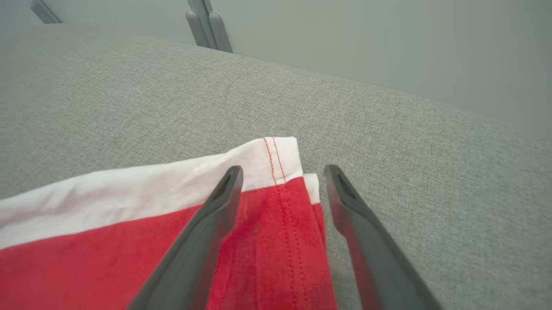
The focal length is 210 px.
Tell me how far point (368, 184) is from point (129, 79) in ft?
0.747

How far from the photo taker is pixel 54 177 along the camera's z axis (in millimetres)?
143

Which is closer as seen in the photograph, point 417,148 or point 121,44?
point 417,148

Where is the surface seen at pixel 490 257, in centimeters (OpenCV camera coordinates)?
(11.7, 5.6, 10.9)

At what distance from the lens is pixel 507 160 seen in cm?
14.0

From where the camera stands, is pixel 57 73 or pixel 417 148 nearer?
pixel 417 148

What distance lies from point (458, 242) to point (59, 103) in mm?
320

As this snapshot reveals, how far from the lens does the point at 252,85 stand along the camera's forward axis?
18.8 cm

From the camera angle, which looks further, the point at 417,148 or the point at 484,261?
the point at 417,148

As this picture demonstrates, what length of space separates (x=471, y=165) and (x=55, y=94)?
35.1cm

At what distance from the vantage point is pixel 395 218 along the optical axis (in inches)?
4.79

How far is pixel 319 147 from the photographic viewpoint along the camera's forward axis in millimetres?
149

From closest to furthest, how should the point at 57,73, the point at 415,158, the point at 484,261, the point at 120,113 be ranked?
the point at 484,261 → the point at 415,158 → the point at 120,113 → the point at 57,73

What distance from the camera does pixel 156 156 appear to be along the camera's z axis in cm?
15.0

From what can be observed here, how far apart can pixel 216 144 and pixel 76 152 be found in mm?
107

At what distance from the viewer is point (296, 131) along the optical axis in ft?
0.514

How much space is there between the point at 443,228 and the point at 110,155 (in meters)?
0.221

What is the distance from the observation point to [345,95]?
0.179 metres

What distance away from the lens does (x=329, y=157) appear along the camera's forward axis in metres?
0.144

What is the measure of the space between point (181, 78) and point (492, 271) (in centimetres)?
25.9

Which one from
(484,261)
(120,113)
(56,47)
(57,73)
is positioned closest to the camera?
(484,261)

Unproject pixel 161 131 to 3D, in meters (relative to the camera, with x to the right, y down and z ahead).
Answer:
(-0.087, -0.017, 0.162)

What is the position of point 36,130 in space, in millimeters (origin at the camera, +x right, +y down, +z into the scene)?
(-201, -20, 169)
